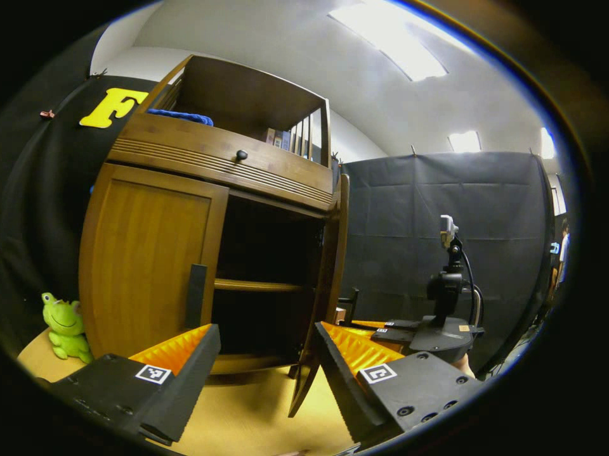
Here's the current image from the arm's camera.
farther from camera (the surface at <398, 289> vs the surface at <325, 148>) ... The surface at <398, 289>
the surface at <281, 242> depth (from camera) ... 68.7 cm
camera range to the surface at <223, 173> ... 36.8 cm
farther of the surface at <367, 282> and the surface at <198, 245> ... The surface at <367, 282>
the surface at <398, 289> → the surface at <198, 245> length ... 107.2 cm
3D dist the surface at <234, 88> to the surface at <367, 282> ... 131.4 cm
